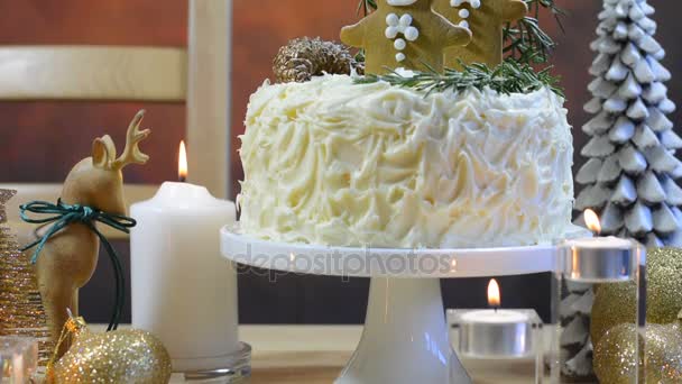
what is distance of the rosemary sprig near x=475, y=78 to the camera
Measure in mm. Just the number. 910
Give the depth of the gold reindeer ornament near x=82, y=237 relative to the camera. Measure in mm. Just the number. 945
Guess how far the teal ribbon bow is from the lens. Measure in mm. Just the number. 944
